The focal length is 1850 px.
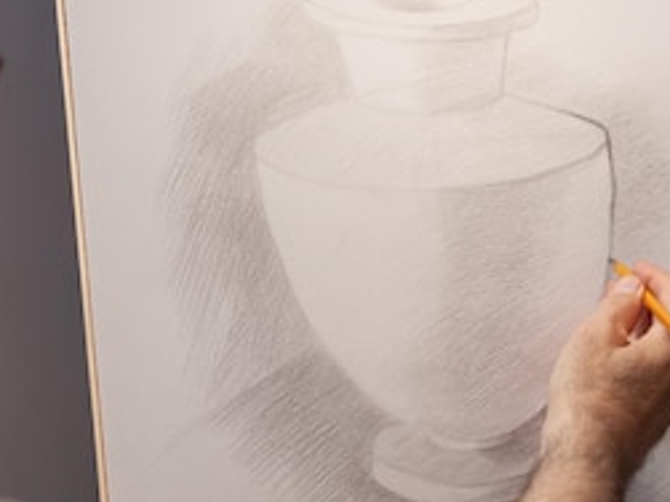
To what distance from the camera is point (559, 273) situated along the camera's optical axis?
68.3 inches

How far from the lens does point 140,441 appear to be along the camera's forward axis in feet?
5.28

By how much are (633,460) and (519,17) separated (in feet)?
1.54

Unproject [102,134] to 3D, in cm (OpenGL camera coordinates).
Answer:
(-21, 10, -165)

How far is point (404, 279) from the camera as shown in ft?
5.58

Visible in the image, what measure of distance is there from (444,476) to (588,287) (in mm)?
226

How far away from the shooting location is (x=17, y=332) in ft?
9.71

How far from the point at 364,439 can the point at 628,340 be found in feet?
0.82

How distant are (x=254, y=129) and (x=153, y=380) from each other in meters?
0.25

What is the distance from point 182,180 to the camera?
1664 mm

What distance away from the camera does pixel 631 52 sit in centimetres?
184

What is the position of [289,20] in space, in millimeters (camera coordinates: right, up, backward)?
(-43, 215, -1734)

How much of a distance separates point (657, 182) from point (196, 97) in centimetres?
46

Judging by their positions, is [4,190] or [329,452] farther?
[4,190]

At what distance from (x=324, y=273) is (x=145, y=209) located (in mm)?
173

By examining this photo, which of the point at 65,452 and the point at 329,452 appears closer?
the point at 329,452

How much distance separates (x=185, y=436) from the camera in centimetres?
162

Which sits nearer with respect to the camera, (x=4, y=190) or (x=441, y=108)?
(x=441, y=108)

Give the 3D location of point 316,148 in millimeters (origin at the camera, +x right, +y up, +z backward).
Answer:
(-17, 94, -1703)

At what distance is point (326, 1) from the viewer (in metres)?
1.75

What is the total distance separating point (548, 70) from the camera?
1798 millimetres
